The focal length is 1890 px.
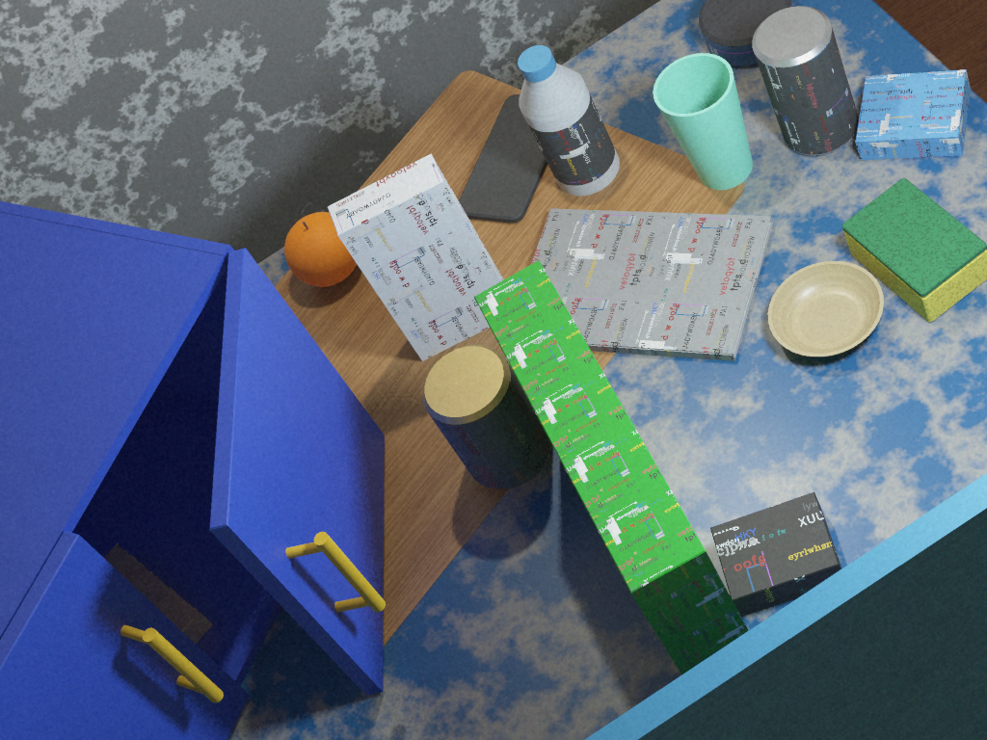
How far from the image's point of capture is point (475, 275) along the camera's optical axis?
1586 mm

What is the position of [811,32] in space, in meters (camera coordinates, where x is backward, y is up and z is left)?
(-1.535, 0.275, -0.258)

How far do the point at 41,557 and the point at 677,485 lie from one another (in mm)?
493

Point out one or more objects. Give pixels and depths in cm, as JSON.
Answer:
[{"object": "can", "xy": [806, 80], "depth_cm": 154.2}, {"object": "bowl", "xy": [825, 308], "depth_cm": 152.6}]

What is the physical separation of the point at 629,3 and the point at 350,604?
104.5cm

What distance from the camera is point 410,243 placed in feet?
5.036

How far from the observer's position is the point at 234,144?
6.873 feet

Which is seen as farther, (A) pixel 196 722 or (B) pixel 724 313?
(B) pixel 724 313

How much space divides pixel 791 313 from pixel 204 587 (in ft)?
1.758

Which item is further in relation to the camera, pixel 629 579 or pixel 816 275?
pixel 816 275

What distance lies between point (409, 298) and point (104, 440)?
0.334 meters

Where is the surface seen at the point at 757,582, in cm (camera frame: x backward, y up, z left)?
(-138.3, -15.6, -19.3)

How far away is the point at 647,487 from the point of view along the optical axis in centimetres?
124.9

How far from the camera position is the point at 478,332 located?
164.0cm

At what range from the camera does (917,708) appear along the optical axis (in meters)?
1.292

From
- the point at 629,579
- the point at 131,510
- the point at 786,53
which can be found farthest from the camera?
the point at 131,510

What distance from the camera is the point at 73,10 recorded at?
1894mm

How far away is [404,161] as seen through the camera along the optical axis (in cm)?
179.0
